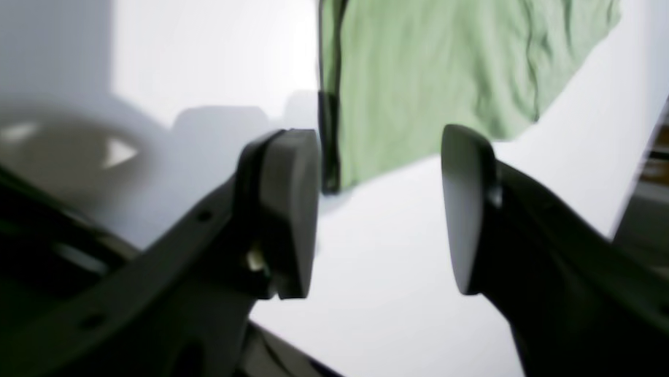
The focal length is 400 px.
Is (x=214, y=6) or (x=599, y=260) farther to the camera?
(x=214, y=6)

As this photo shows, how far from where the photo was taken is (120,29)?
117 millimetres

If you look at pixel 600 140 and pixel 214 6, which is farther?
pixel 600 140

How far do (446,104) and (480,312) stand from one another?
200mm

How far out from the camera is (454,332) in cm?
30.7

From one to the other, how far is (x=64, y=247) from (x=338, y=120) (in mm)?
105

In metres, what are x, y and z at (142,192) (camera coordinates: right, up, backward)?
(-0.061, -0.001, -0.136)

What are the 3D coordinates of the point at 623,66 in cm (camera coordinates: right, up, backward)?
(32.6, 13.7, -41.2)

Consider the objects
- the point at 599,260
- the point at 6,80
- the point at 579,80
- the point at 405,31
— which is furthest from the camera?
the point at 579,80

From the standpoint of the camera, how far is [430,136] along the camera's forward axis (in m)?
0.219

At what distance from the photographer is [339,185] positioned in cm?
18.4

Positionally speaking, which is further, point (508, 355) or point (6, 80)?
point (508, 355)

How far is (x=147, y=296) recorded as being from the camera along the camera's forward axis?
0.209 ft

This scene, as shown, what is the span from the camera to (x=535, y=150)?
314 millimetres

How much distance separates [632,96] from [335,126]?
0.496 meters

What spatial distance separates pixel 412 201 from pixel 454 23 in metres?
0.100

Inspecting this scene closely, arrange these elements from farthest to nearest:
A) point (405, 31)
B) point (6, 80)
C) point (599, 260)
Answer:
point (405, 31)
point (6, 80)
point (599, 260)

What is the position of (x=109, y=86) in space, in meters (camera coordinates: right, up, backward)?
(-0.064, 0.030, -0.121)

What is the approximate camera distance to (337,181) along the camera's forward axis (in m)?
0.184

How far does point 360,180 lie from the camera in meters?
0.193

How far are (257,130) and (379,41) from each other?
69mm

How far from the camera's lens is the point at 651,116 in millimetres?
577

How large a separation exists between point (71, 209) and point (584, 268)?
134 millimetres
